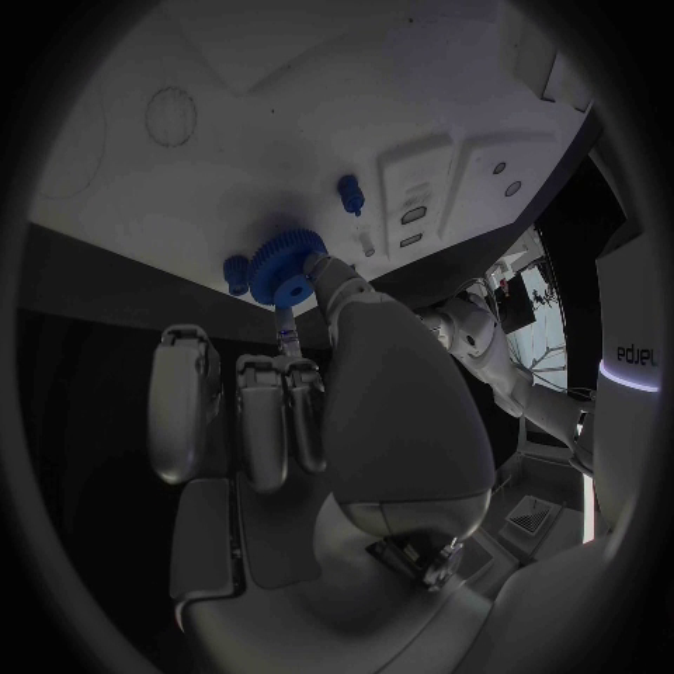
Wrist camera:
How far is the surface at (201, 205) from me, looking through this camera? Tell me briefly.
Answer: From the viewpoint of this photo, the surface at (201, 205) is 8.2 centimetres away.
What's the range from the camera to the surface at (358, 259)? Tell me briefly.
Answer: Measured from the camera, the surface at (358, 259) is 20.3 centimetres away.
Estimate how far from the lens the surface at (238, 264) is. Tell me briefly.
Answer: The camera is separated from the surface at (238, 264) by 13.2 centimetres.
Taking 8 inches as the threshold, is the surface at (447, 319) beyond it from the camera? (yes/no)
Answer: yes
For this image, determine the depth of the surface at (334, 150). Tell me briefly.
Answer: Looking through the camera, the surface at (334, 150) is about 8.5 centimetres away.
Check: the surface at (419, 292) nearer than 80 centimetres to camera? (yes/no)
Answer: yes
